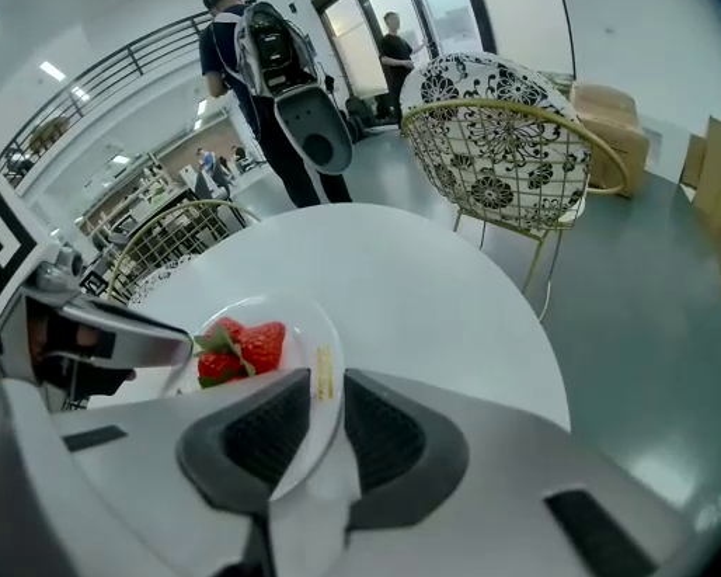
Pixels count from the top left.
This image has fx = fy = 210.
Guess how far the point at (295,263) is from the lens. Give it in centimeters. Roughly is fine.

approximately 21 cm

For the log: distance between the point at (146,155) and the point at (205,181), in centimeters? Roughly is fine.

approximately 327 cm

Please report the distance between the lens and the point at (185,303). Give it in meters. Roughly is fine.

approximately 0.22 m

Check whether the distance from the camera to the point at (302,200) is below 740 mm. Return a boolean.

false

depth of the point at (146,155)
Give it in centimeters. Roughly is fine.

approximately 225 cm

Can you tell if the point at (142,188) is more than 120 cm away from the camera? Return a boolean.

true

